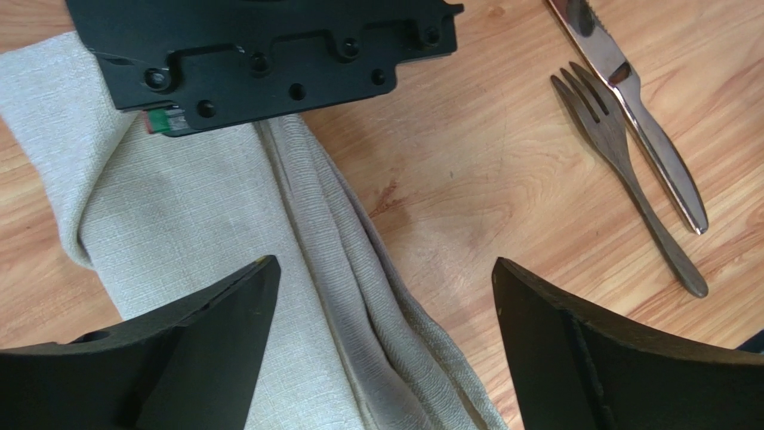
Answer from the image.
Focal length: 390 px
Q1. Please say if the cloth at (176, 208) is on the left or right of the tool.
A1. Left.

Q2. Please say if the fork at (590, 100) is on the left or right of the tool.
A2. Right.

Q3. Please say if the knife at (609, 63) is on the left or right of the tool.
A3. Right.

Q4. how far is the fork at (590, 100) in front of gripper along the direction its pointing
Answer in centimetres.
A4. 10.0 cm.

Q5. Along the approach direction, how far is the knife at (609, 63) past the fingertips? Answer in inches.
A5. 4.7 in.

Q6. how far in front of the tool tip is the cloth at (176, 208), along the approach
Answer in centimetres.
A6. 3.5 cm.

